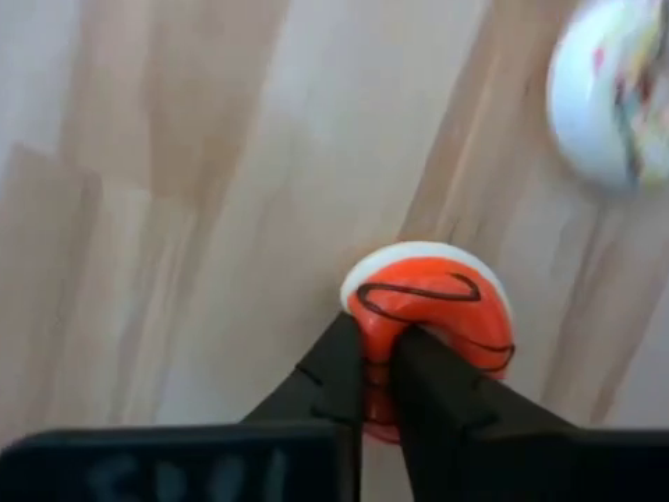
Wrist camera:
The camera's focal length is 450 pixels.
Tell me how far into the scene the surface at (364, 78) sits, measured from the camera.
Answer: The depth of the surface at (364, 78) is 0.121 metres.
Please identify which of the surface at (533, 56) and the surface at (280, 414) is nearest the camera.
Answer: When the surface at (533, 56) and the surface at (280, 414) are compared by distance to the camera, the closer is the surface at (280, 414).
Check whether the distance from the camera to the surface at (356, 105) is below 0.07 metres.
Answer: no
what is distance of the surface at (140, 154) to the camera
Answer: The scene depth at the surface at (140, 154) is 0.106 metres.
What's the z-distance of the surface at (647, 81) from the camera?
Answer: The estimated depth of the surface at (647, 81) from the camera is 0.112 metres.
